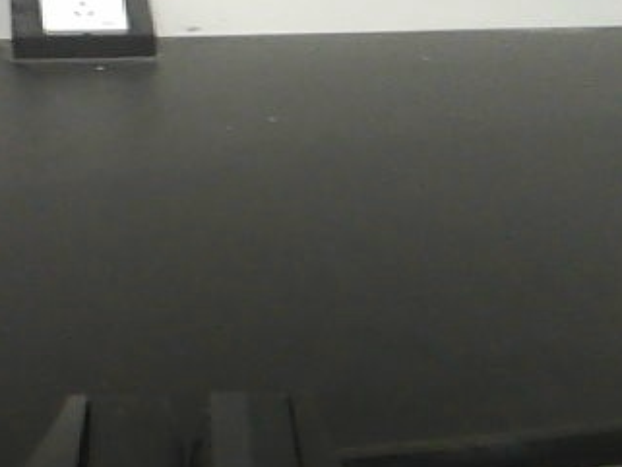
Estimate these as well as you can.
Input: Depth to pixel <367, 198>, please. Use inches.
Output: 25.7 in
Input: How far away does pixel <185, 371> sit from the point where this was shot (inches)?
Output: 17.4 in
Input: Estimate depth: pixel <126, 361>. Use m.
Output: 0.442 m
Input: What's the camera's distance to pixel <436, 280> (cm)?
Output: 55.2 cm
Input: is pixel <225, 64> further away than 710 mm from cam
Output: yes
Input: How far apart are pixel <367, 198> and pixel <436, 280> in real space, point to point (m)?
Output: 0.116 m
